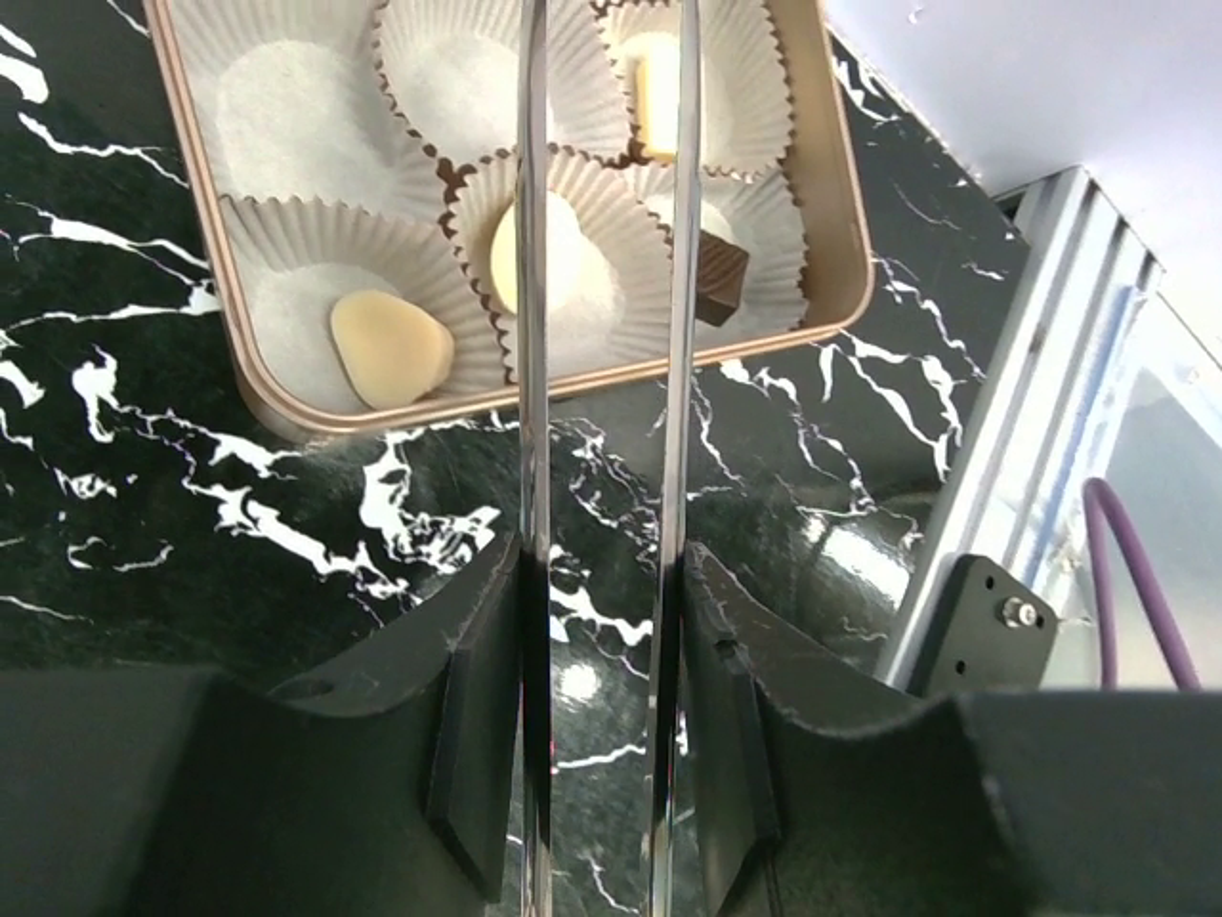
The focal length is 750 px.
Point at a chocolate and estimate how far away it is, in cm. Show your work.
Pixel: (718, 258)
Endpoints: (716, 325), (725, 242)
Size in the image = √((725 - 716)² + (325 - 242)²) = 83 px
True size ≈ 2.9 cm
Distance from the camera = focal length × true size / size in the image = 750 × 2.9 / 83 = 26.2 cm
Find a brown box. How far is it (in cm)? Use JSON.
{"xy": [821, 170], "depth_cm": 24.1}
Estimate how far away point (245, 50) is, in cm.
20.5
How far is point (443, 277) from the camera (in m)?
0.207
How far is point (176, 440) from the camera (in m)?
0.199
